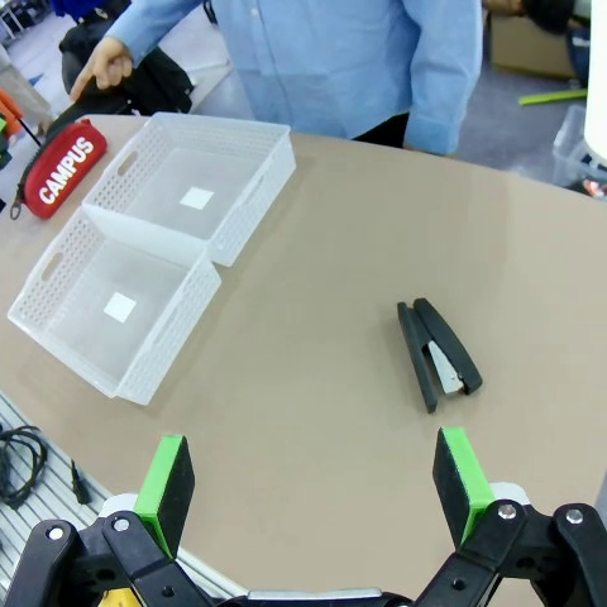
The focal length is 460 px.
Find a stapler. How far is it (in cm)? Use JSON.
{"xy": [430, 338], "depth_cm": 46.6}
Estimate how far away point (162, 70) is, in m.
2.108
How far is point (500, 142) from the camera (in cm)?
174.8
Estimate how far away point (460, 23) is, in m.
0.502
